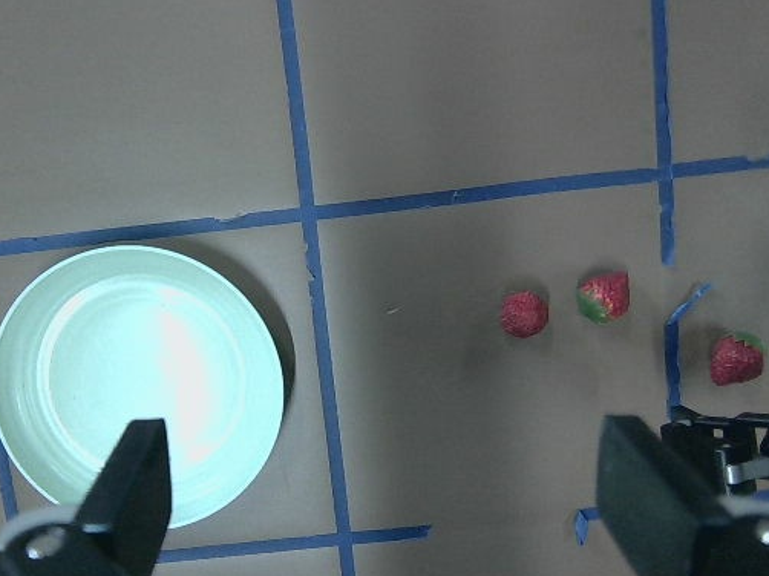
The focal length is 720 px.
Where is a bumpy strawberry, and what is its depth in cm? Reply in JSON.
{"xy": [602, 294], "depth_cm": 46.1}
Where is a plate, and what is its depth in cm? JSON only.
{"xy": [129, 333], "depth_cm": 49.2}
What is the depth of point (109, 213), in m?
0.485
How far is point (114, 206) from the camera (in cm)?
48.4
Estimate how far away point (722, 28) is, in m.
0.461
